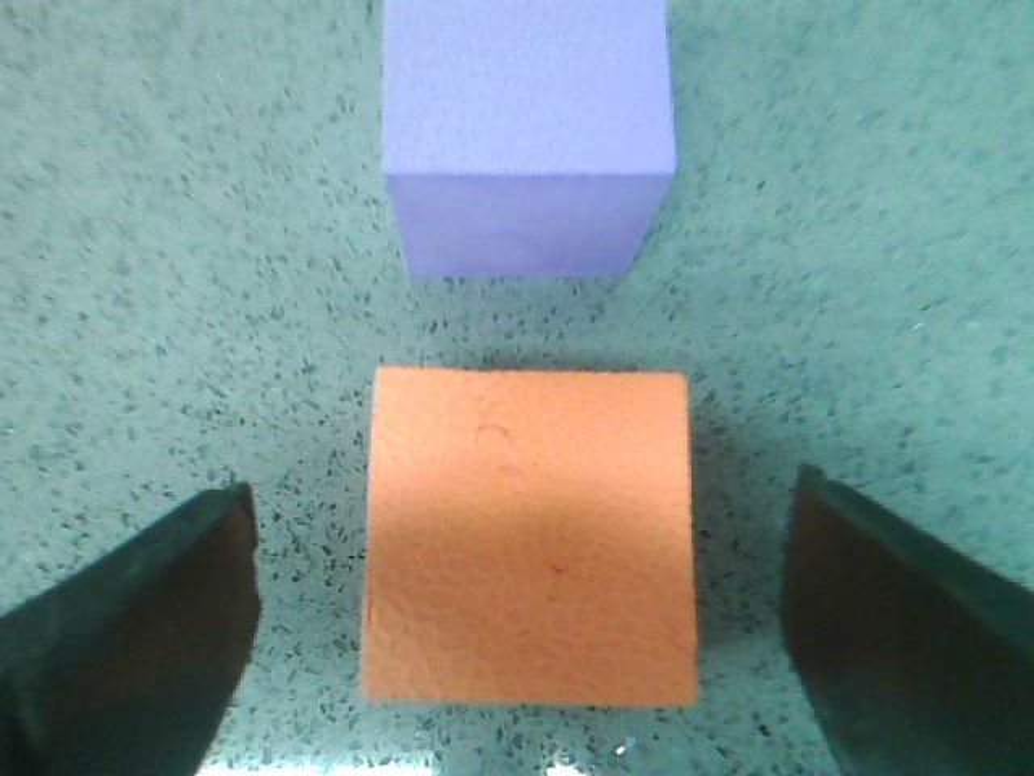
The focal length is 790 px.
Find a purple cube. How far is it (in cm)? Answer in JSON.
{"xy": [529, 133], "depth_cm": 16.0}
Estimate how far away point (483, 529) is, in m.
0.137
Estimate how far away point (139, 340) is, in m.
0.210
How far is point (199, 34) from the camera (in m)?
0.233
